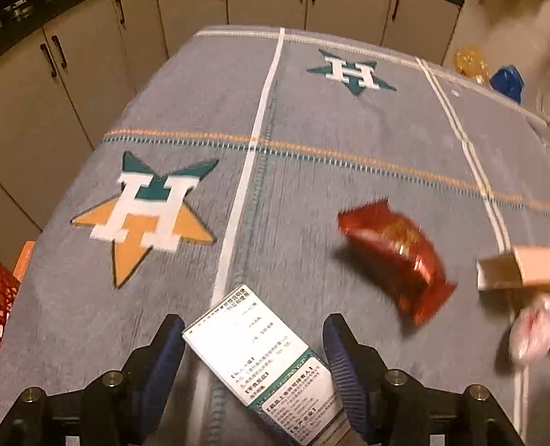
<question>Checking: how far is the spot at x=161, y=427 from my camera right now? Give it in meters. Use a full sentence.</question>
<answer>The camera sees the spot at x=161, y=427 at a depth of 0.110 m.</answer>
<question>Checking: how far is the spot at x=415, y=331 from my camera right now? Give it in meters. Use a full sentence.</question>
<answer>The camera sees the spot at x=415, y=331 at a depth of 0.148 m.</answer>
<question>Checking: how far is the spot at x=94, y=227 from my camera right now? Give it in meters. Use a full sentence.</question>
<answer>The camera sees the spot at x=94, y=227 at a depth of 0.167 m.</answer>
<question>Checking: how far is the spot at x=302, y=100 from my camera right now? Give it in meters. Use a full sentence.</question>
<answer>The camera sees the spot at x=302, y=100 at a depth of 0.260 m.</answer>
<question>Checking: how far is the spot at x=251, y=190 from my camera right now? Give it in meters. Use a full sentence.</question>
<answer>The camera sees the spot at x=251, y=190 at a depth of 0.194 m.</answer>
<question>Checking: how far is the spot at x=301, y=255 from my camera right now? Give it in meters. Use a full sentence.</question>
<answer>The camera sees the spot at x=301, y=255 at a depth of 0.170 m.</answer>
